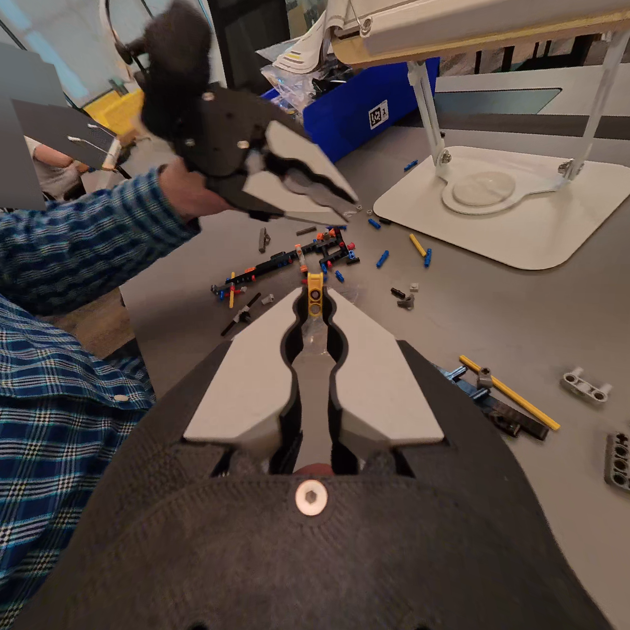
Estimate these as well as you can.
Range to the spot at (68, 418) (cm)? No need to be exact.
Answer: Approximately 20 centimetres
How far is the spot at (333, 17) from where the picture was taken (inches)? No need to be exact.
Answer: Approximately 10 inches
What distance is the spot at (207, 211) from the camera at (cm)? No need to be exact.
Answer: Approximately 29 centimetres
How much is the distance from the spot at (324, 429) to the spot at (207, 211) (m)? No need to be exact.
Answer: Approximately 0.25 metres
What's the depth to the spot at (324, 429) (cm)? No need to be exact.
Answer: Approximately 22 centimetres
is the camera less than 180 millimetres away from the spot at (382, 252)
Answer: No
